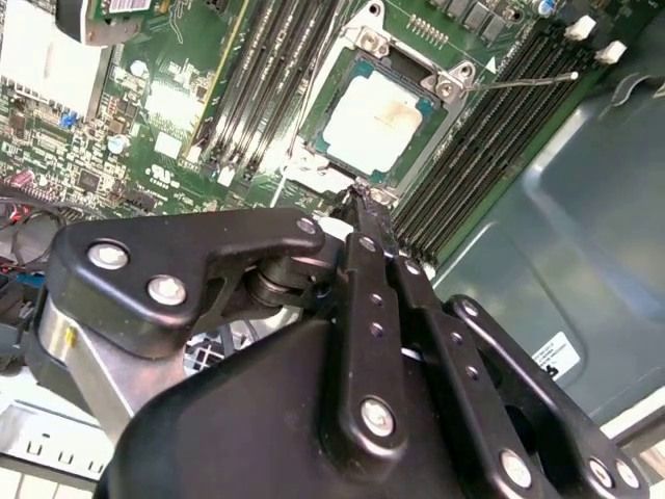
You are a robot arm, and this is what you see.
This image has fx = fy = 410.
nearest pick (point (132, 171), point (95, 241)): point (95, 241)
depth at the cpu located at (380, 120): 22 cm
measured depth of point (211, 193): 25 cm
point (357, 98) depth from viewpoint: 21 cm
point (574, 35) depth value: 19 cm
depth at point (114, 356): 7 cm
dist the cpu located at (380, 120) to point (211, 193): 11 cm
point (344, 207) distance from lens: 16 cm
